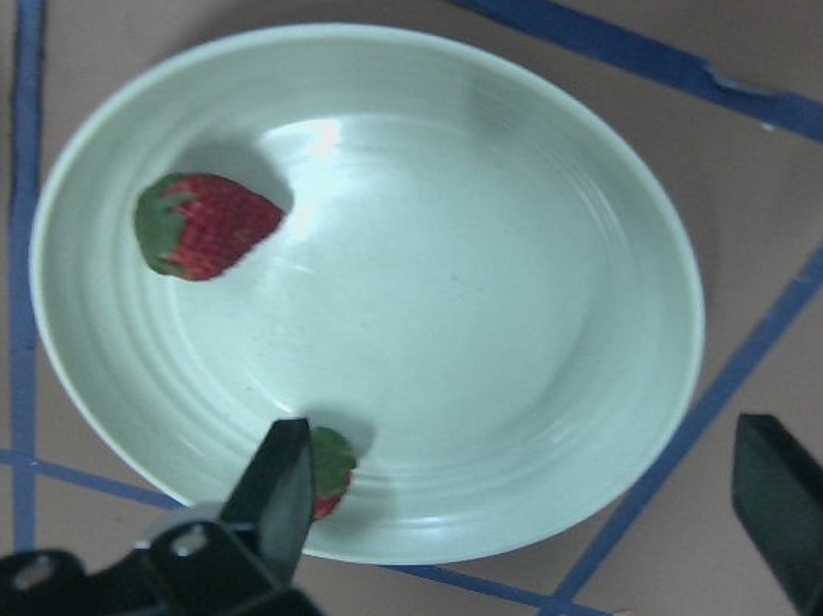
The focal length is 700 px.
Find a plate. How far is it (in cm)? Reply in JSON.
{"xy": [469, 299], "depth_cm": 22.1}
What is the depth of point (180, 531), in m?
0.10
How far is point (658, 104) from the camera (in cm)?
18.7
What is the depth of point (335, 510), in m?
0.27
